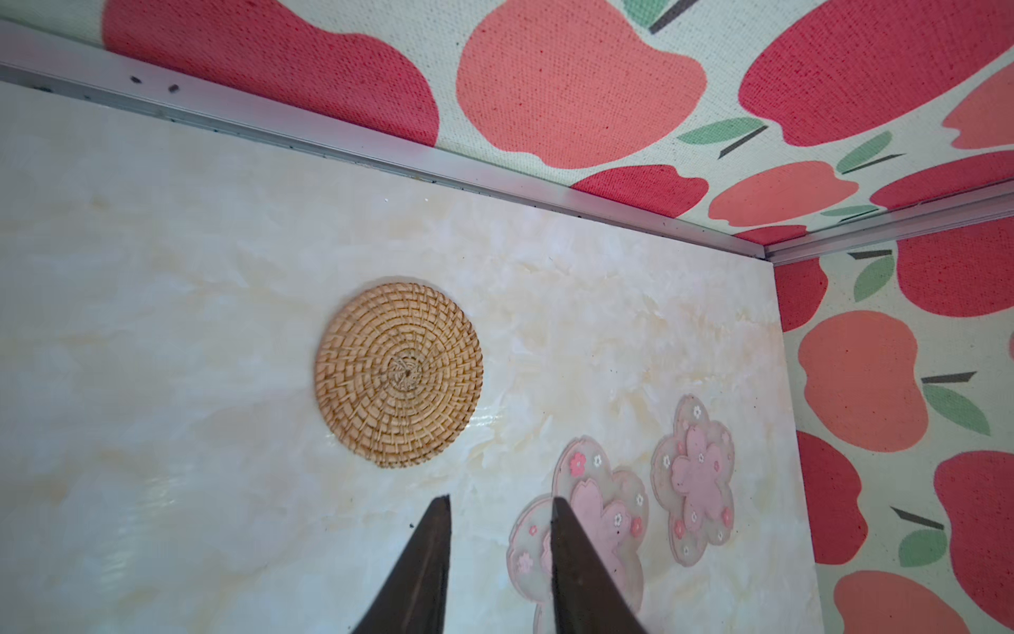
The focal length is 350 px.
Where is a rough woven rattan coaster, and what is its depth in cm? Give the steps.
Pixel: (399, 357)
Edges: (332, 320), (464, 426)
Apparent span = sqrt((464 - 332)^2 + (426 - 320)^2) = 169 px
Real span: about 10.6 cm
Distance from the camera = focal length * real span / apparent span = 350 * 10.6 / 169 = 22.0 cm
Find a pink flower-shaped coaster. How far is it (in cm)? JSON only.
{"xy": [695, 454], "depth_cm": 38.4}
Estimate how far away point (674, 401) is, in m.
0.379
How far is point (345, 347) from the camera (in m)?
0.208
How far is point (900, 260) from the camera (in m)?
0.493
